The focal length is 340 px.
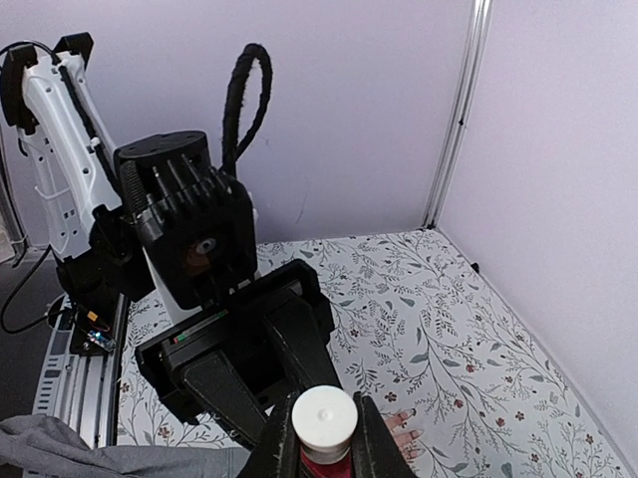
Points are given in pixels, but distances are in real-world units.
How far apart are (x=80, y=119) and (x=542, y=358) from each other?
2.464ft

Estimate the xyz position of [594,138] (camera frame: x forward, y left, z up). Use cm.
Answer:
(41.6, -45.1, 16.2)

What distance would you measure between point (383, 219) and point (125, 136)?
2.054ft

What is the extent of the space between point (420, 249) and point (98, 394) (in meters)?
0.691

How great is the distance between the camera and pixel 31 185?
0.524 m

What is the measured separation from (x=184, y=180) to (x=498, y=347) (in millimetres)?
599

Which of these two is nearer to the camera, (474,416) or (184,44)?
(474,416)

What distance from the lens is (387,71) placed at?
635 mm

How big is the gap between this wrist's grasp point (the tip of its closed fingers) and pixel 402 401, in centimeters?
40.3

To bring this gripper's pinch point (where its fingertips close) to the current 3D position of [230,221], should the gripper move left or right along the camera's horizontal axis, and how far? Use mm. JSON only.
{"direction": "left", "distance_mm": 29}

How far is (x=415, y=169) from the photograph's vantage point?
2.604ft

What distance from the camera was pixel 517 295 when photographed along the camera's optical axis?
2.025 ft

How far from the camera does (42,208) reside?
559mm

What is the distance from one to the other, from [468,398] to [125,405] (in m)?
0.492

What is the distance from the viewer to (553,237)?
0.524 meters

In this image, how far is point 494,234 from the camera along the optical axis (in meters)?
0.675

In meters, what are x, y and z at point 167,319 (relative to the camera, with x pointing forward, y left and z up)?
(0.509, 0.250, -0.135)

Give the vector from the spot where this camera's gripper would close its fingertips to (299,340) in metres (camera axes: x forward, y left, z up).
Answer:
(0.044, 0.010, 0.009)

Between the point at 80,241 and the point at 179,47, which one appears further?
the point at 179,47

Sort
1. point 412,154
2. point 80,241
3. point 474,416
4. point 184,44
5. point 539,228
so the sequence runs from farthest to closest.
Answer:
point 412,154 → point 539,228 → point 184,44 → point 474,416 → point 80,241

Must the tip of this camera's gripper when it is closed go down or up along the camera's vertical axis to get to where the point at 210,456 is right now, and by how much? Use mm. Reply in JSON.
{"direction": "down", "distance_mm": 185}

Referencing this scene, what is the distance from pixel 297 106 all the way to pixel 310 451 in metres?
0.642

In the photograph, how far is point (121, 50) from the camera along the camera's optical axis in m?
0.469

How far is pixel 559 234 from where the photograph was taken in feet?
1.673

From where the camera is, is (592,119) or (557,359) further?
(557,359)

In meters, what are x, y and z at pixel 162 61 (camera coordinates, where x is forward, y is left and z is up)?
(0.507, 0.281, 0.315)

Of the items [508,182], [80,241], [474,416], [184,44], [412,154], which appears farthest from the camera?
[412,154]
